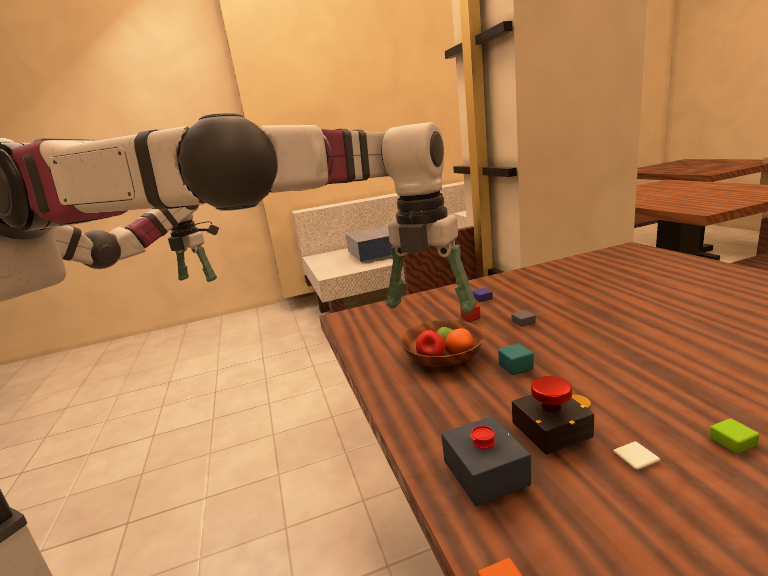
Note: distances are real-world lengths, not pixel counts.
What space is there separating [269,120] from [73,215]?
10.197ft

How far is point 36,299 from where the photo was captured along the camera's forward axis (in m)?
3.430

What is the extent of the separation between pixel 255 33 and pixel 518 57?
2.185m

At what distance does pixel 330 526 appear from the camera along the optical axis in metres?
1.598

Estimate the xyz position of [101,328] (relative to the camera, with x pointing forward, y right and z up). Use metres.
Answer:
(3.633, -2.349, -0.337)

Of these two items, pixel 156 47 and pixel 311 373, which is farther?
pixel 156 47

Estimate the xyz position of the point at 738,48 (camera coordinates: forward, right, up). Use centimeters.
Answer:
(402.1, 326.3, 220.5)

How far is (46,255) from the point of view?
600 millimetres

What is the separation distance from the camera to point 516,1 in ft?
5.478

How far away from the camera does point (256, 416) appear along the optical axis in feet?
7.650

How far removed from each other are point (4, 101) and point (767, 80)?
611.4 cm

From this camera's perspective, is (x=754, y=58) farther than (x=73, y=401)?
Yes

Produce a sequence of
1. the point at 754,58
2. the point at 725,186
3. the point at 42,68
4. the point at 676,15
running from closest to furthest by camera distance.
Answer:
the point at 725,186 → the point at 42,68 → the point at 754,58 → the point at 676,15

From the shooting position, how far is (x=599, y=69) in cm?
185.8

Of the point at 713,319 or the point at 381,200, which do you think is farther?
the point at 381,200

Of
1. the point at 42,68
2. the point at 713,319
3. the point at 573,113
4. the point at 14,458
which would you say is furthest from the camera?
the point at 42,68

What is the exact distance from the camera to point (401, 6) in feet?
11.003

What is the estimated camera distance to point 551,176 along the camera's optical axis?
192.9cm

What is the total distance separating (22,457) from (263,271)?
210.4cm

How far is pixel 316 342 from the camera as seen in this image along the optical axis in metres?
3.114

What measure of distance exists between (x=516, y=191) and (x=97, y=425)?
8.366ft

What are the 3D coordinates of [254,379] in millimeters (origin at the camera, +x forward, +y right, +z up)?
(2719, -806, -569)

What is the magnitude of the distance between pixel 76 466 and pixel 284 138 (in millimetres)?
2434
